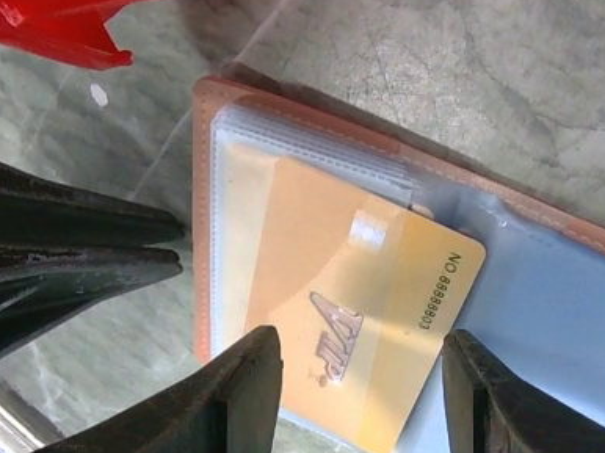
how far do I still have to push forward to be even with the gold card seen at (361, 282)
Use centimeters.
1.3 cm

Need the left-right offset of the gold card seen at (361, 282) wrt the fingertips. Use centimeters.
Left 0.3 cm

